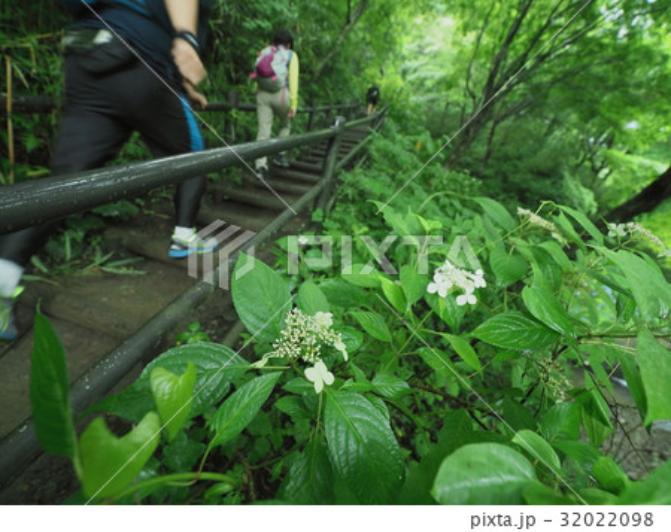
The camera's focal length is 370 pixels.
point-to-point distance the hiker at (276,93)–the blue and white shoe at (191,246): 7 ft
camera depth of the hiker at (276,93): 12 ft
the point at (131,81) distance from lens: 5 ft
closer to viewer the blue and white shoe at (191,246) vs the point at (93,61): the point at (93,61)
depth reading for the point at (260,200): 10 ft
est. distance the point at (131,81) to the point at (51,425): 5 ft
